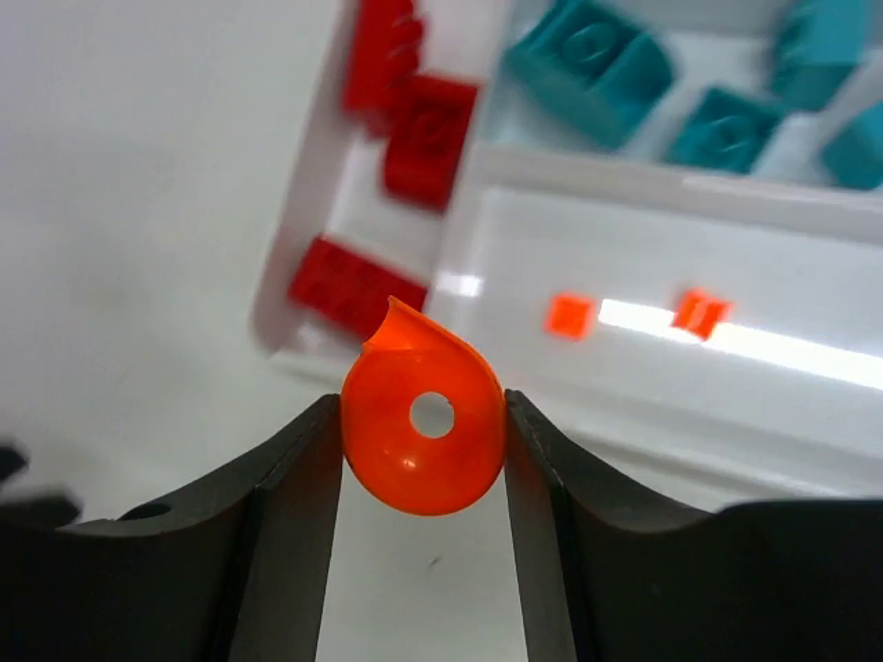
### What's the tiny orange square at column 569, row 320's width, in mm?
18 mm

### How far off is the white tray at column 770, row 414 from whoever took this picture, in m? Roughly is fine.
0.21 m

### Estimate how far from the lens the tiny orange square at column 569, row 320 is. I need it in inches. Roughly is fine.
9 in

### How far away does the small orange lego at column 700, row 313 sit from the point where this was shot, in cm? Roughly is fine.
22 cm

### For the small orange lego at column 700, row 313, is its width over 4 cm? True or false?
False

